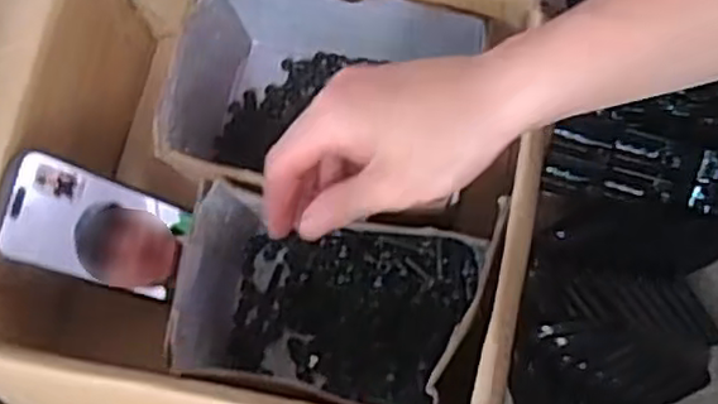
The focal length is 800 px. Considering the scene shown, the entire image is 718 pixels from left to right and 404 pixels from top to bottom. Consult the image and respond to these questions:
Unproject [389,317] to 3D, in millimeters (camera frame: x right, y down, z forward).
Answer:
(22, 81, 568)

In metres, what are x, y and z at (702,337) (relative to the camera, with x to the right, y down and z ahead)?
(0.244, 0.097, 0.553)

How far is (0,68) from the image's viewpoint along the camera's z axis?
563 millimetres

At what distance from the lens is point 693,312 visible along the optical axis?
1.829 feet

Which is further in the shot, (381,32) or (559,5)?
(559,5)

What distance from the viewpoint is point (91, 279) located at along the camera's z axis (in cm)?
55.8

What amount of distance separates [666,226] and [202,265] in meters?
0.335

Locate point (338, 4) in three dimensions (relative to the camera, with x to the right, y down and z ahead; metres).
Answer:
(-0.014, -0.142, 0.575)

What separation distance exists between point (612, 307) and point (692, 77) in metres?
0.219

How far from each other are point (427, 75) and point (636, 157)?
273mm

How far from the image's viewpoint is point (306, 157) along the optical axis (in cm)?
40.8

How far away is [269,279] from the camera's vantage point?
24.25 inches

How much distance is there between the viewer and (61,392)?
1.630 feet

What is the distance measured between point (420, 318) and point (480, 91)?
0.222 meters

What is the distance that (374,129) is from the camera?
1.268 feet

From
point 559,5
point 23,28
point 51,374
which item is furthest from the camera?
point 559,5

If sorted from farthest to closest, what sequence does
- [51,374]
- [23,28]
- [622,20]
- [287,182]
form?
[23,28], [51,374], [287,182], [622,20]

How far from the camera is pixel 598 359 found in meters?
0.549

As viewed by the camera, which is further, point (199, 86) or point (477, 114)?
point (199, 86)

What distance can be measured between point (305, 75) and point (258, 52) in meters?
0.044

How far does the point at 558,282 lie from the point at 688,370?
0.111 m

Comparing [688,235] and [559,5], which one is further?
[559,5]

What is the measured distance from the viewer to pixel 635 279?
56.5cm
